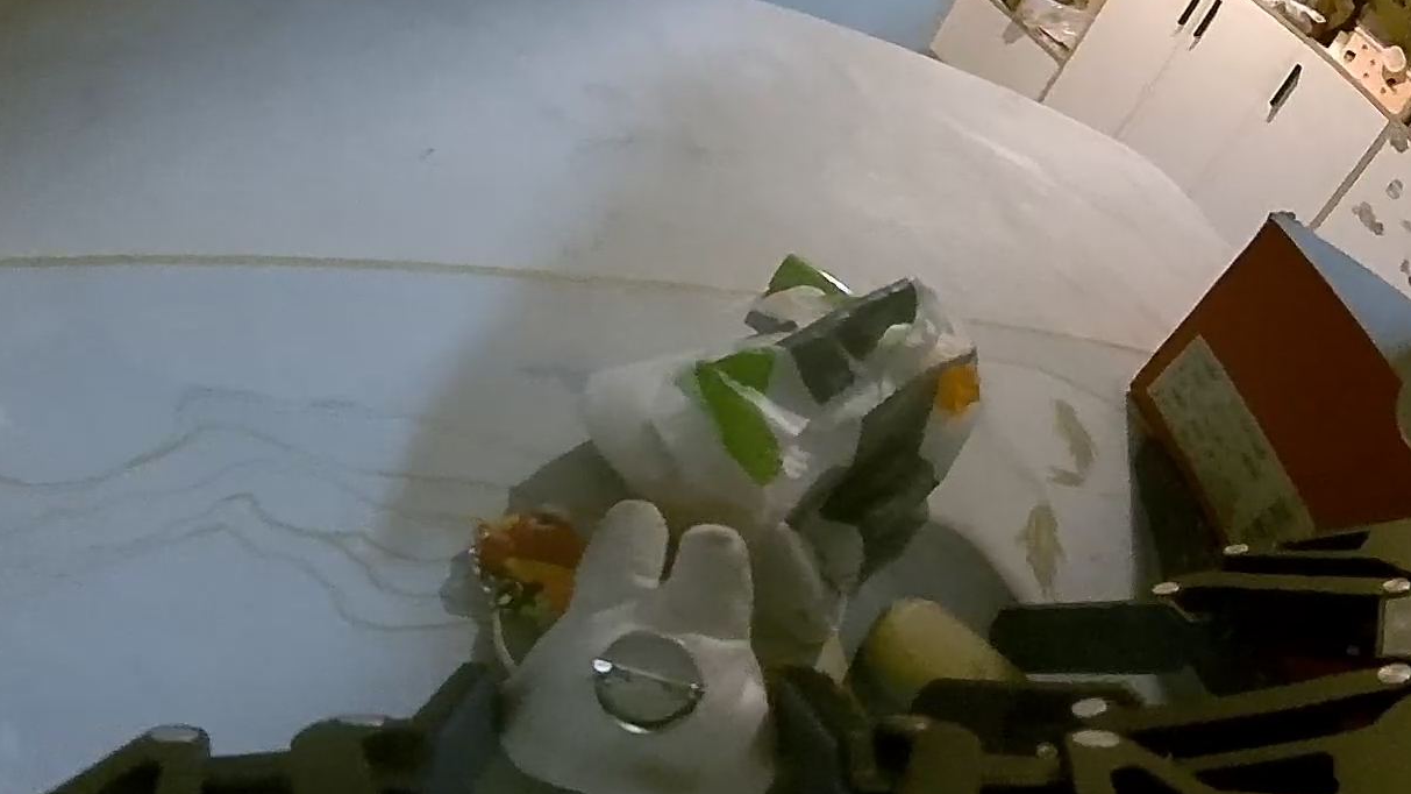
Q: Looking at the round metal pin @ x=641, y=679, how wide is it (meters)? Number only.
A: 0.017
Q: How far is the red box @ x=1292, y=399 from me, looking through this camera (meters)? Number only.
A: 0.271
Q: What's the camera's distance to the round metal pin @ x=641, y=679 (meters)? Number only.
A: 0.142
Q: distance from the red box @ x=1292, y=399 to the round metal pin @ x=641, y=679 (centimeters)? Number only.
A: 29.3
